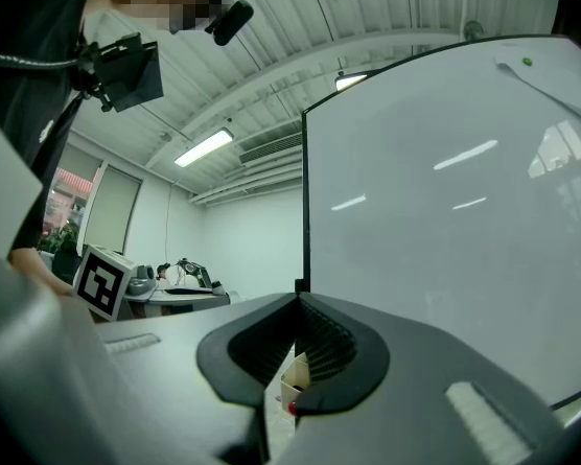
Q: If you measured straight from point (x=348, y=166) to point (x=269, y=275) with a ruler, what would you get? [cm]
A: 257.6 centimetres
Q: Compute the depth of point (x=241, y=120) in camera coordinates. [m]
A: 1.629 metres
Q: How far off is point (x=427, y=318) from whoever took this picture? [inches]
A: 7.5 inches
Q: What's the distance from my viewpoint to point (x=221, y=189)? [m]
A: 2.826 metres
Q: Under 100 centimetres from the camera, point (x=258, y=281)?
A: no
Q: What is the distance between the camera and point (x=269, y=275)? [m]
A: 2.694 metres
